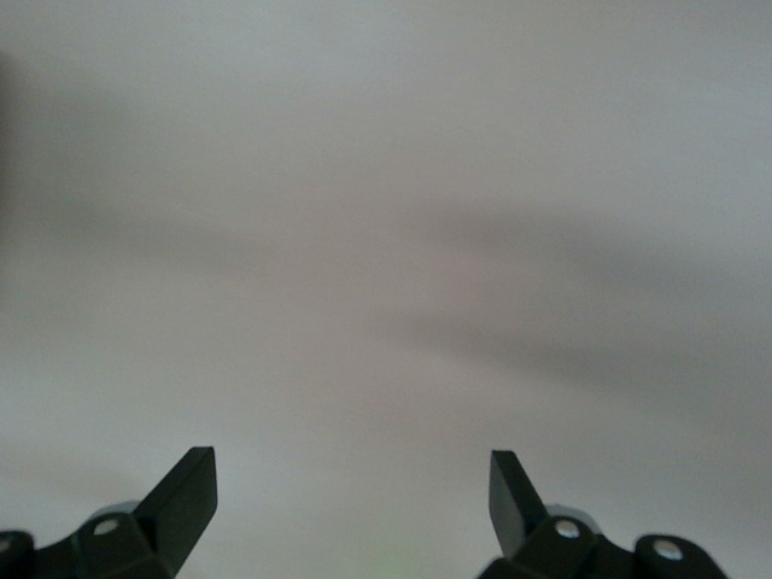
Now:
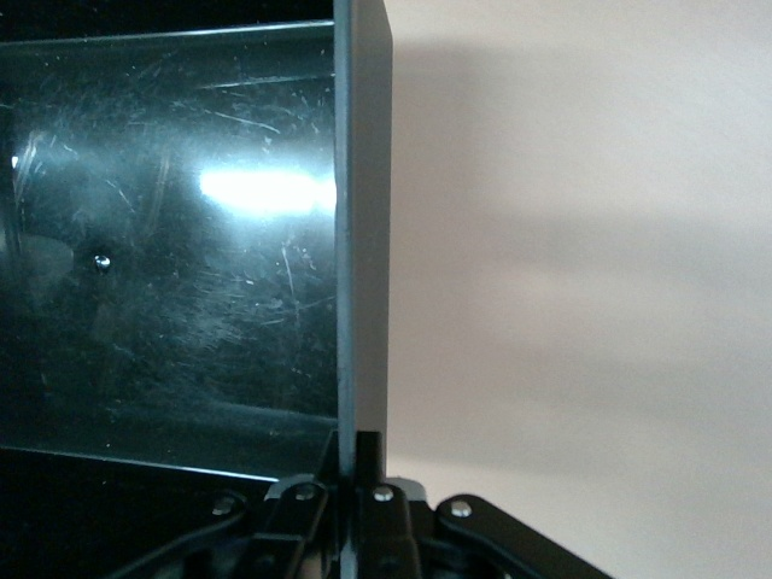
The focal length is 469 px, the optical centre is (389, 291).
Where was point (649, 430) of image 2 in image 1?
out of view
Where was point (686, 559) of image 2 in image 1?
out of view
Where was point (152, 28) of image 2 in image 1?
out of view
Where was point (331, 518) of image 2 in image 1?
on the gripper
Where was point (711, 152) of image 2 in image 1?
out of view
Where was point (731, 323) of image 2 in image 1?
out of view
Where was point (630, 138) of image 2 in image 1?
out of view
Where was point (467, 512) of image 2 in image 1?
on the gripper
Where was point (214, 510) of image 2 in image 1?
on the gripper
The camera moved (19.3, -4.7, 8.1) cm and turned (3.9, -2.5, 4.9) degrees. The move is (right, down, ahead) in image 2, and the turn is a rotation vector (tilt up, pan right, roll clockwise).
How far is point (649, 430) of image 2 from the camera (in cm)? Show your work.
Match in image 1: out of view, so can't triangulate
Depth by eye ≈ 30.4 cm
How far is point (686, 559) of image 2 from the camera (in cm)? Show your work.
Match in image 1: out of view, so can't triangulate
Depth by eye ≈ 33.0 cm
